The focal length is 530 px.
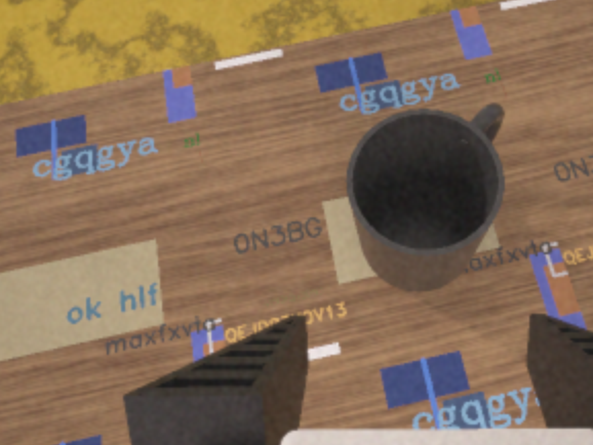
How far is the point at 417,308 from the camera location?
327 millimetres

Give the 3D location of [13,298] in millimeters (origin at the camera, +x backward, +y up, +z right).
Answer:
(-380, -49, -180)

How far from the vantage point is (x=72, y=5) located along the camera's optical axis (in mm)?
1641

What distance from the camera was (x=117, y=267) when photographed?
373mm

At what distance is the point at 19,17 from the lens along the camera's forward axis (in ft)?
5.441

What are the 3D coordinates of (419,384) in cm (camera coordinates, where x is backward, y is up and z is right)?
(-31.4, -9.8, 7.6)

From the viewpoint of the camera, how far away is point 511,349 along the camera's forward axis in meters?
0.309

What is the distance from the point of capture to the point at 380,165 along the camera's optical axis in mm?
304

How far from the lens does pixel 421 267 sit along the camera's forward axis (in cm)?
26.3

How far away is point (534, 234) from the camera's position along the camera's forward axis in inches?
12.85

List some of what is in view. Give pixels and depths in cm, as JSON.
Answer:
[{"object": "mug", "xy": [425, 193], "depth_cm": 34.4}]
